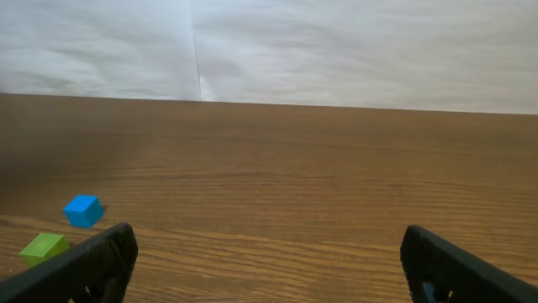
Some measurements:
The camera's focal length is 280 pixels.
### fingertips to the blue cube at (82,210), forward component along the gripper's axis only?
Around 6.7 in

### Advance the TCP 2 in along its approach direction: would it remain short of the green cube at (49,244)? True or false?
True

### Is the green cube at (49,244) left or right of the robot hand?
Left

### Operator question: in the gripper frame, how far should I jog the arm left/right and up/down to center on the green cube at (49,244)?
8.7 in to the left, 5.3 in down

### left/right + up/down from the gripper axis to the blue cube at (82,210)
8.6 in to the left, 5.3 in down

